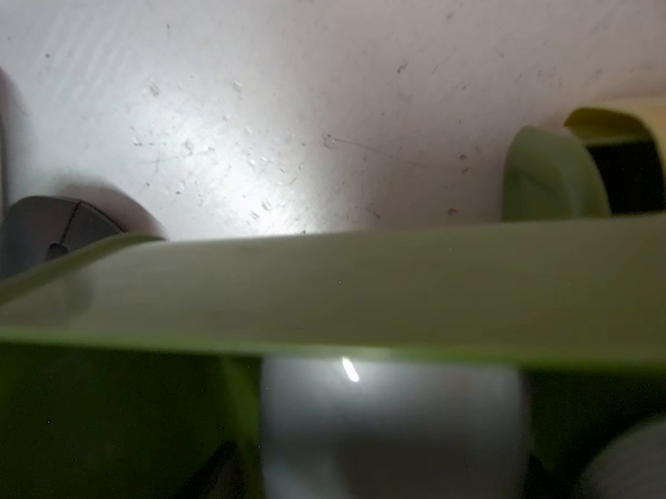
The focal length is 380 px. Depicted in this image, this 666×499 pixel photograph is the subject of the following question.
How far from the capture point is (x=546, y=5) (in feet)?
0.377

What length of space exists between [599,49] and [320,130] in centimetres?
9.9

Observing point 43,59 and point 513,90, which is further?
point 43,59

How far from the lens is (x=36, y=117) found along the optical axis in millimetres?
160

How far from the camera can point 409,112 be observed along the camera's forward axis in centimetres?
13.5

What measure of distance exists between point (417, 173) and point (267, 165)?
0.059 m

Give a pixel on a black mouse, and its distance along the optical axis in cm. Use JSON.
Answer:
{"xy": [52, 233], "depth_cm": 15.9}

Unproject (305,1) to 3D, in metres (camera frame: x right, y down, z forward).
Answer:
(-0.009, -0.078, 0.128)

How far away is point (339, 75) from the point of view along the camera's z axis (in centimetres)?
13.5

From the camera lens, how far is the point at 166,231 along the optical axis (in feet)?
0.555

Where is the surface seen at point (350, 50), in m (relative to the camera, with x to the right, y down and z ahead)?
(0.007, -0.065, 0.131)

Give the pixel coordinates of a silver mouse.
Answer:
(390, 430)

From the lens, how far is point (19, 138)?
0.165 metres

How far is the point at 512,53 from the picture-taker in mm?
122

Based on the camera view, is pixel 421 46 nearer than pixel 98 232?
Yes

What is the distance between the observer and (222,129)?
0.488ft

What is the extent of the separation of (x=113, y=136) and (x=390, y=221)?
0.112 meters

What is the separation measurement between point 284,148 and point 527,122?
3.56 inches
